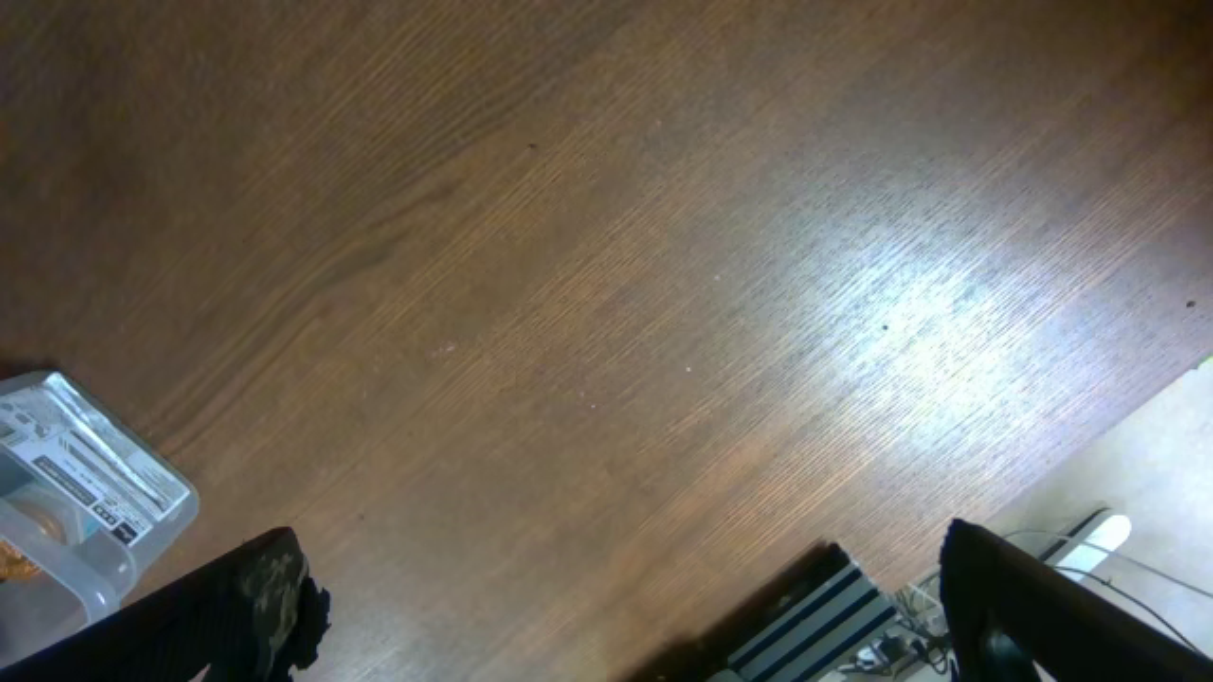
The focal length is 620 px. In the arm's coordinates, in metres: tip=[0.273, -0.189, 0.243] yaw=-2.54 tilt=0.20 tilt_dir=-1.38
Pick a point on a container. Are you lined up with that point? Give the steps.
Container: pixel (99, 504)
Going straight down, the gripper lands at: (566, 290)
Gap right in the image ~ -0.224 m
Gap up in the image ~ -0.091 m
Image right, in the arm's axes = (cos(yaw), sin(yaw)) = (cos(-2.54), sin(-2.54)) = (-0.824, -0.566)
Image up, in the arm's axes = (-sin(yaw), cos(yaw)) = (0.566, -0.824)
Move = gap right * image right + gap up * image up = -0.224 * (-0.824, -0.566) + (-0.091) * (0.566, -0.824) = (0.133, 0.202) m
Goal = tip + move = (0.273, -0.189) + (0.133, 0.202) = (0.406, 0.013) m
Distance to move = sqrt(0.133**2 + 0.202**2) = 0.242 m
Lined up (within 0.02 m)? 0.242 >= 0.02, so no
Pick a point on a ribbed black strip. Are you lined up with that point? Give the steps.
Ribbed black strip: pixel (772, 637)
Going straight down, the gripper lands at: (566, 290)
Gap right in the image ~ 0.130 m
Gap up in the image ~ -0.225 m
Image right, in the arm's axes = (cos(yaw), sin(yaw)) = (cos(-2.54), sin(-2.54)) = (-0.824, -0.566)
Image up, in the arm's axes = (-sin(yaw), cos(yaw)) = (0.566, -0.824)
Move = gap right * image right + gap up * image up = 0.130 * (-0.824, -0.566) + (-0.225) * (0.566, -0.824) = (-0.234, 0.112) m
Goal = tip + move = (0.273, -0.189) + (-0.234, 0.112) = (0.039, -0.077) m
Distance to move = sqrt((-0.234)**2 + 0.112**2) = 0.259 m
Lined up (within 0.02 m)? 0.259 >= 0.02, so no
